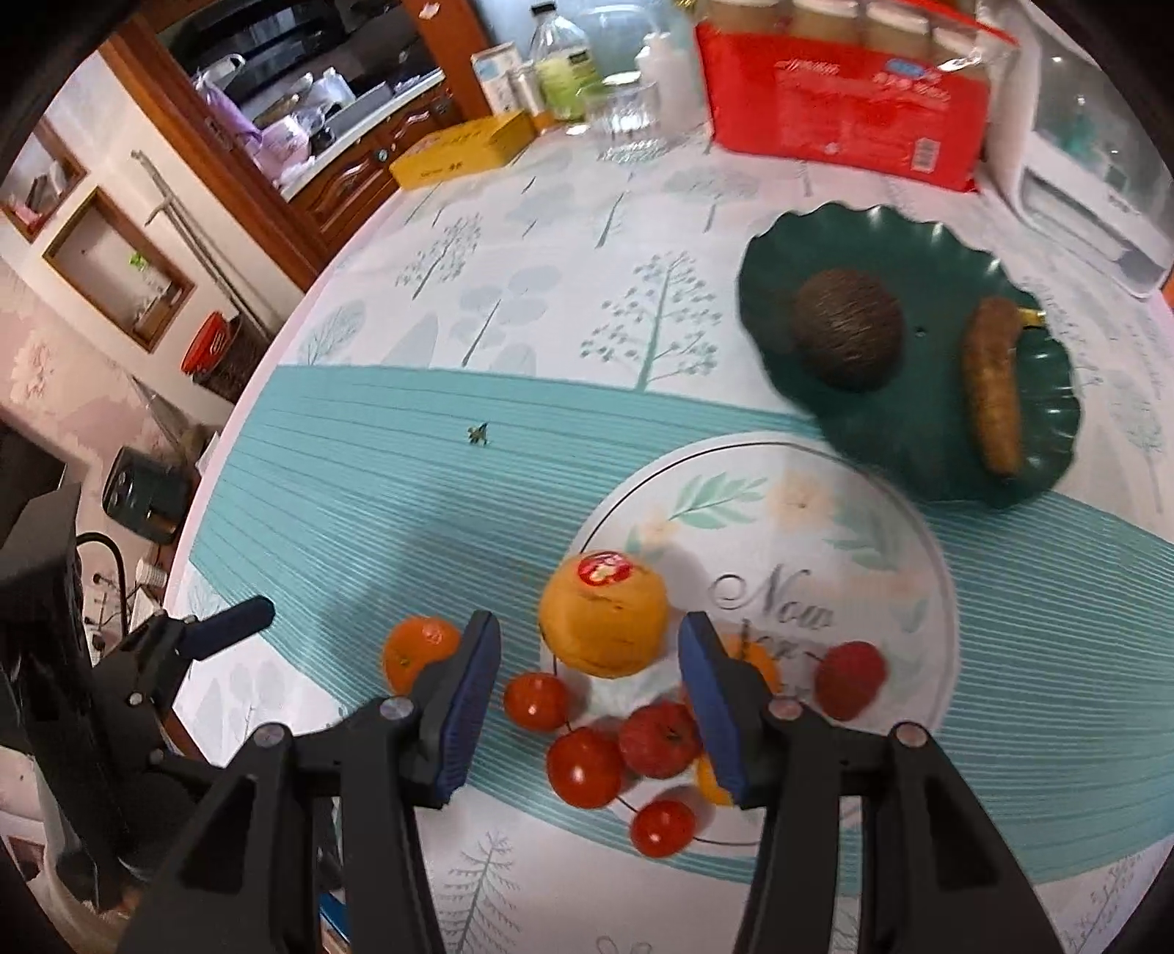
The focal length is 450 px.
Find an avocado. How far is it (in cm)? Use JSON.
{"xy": [845, 323], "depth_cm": 17.3}
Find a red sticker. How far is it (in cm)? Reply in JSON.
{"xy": [605, 568], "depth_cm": 16.4}
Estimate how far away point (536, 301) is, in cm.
30.0
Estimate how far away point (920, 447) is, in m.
0.185
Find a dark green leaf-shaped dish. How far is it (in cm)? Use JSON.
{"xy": [910, 428], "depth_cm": 19.2}
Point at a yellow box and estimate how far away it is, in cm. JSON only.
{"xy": [486, 144], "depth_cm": 39.7}
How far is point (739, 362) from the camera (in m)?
0.238
